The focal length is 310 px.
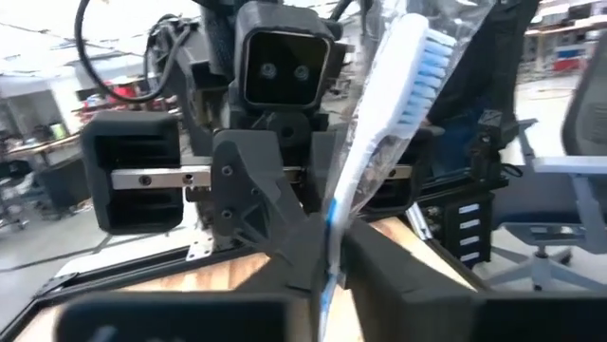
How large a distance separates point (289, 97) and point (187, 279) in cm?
54.3

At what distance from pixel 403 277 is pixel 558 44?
211.59 inches

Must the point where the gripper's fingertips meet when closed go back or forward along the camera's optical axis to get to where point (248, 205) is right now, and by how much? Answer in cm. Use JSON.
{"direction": "forward", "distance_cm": 5.0}

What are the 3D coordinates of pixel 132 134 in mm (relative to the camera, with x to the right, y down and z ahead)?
(-80, -19, 141)

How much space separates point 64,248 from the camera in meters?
2.769

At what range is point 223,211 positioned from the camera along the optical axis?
0.165m

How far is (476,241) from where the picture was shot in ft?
2.315

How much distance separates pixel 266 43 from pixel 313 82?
0.114 feet

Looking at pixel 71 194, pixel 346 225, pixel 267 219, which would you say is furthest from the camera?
pixel 71 194

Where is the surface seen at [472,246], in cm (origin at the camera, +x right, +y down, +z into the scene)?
(38.5, 16.5, 70.5)

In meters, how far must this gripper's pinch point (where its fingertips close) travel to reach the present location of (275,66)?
0.104

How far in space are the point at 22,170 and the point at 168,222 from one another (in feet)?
14.871

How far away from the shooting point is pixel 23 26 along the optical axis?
3.731 meters

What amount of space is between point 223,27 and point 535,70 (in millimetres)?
5196

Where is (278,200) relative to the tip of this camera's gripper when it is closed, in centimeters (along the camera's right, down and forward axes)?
(-2.3, -0.7, 3.1)

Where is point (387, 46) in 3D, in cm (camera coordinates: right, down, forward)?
(2.4, -3.8, 9.1)

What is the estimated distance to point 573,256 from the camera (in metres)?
1.385

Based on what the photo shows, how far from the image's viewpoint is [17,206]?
3446mm

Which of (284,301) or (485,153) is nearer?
(284,301)

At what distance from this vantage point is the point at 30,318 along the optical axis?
1.854 ft

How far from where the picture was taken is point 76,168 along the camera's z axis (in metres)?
3.666

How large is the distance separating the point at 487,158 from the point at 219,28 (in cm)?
67.2

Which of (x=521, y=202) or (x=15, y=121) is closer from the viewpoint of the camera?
(x=521, y=202)

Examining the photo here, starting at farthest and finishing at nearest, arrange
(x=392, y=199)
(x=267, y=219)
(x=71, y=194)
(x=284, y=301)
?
(x=71, y=194) > (x=392, y=199) > (x=267, y=219) > (x=284, y=301)

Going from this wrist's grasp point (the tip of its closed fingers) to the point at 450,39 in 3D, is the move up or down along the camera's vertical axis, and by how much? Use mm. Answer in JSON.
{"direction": "up", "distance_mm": 58}

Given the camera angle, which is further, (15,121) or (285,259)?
(15,121)

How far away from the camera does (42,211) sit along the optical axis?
3550mm
